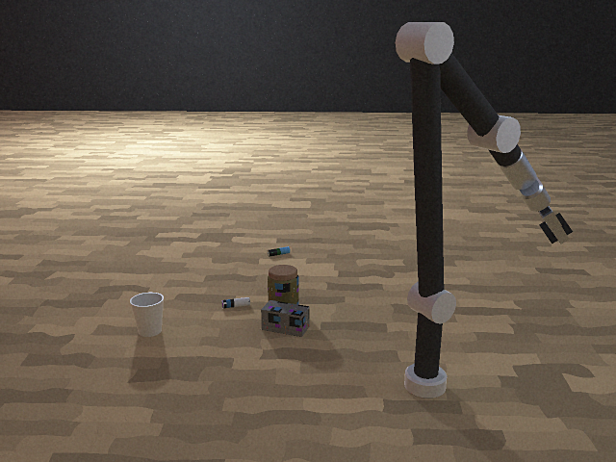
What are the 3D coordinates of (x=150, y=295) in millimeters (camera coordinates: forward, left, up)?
(1377, 369, -150)

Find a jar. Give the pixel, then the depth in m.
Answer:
(283, 284), 1.416 m

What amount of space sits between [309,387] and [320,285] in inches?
18.97

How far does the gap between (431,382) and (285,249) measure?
0.804m

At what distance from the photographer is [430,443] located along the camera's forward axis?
3.294ft

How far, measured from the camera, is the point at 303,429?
1.037m

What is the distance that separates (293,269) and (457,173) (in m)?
1.609

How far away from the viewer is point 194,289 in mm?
1589

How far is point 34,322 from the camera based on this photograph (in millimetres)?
1409

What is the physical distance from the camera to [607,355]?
1270 millimetres

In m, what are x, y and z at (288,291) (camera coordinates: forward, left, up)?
(1.425, 0.048, -0.146)

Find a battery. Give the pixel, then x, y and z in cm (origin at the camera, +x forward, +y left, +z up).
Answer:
[236, 302], at (147.7, 18.0, -18.0)

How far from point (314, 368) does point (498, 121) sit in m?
0.608

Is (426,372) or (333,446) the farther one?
(426,372)

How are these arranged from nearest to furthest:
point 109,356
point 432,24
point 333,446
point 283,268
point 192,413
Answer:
point 432,24, point 333,446, point 192,413, point 109,356, point 283,268

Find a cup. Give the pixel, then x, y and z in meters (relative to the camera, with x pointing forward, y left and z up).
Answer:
[147, 315], at (1.320, 0.360, -0.189)

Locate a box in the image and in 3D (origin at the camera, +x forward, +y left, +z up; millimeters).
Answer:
(285, 318), at (1343, 52, -199)

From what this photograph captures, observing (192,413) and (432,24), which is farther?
(192,413)

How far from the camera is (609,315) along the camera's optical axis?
144.7 cm

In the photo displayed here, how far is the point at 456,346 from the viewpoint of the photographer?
1.304 m

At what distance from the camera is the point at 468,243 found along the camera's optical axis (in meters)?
1.917
